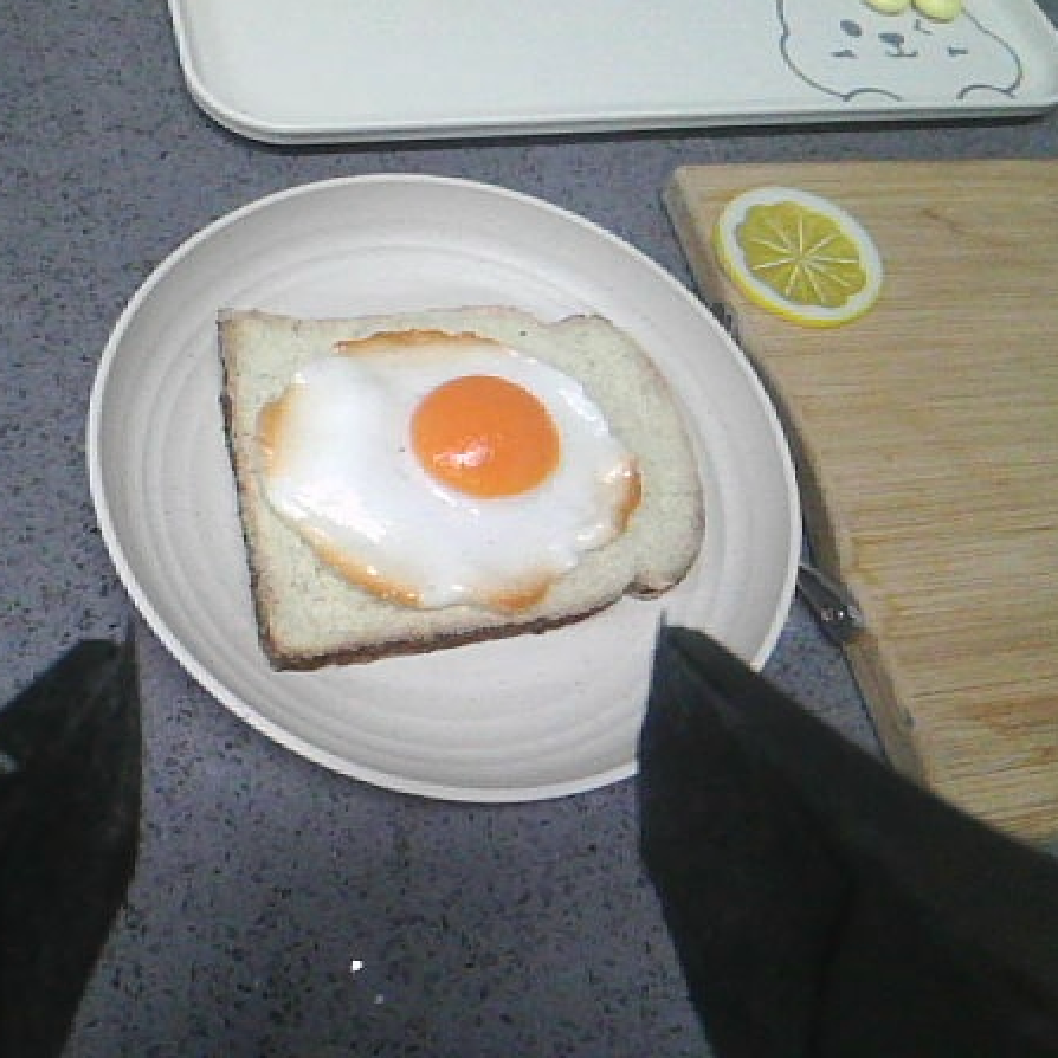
Point to a sandwich.
(446, 479)
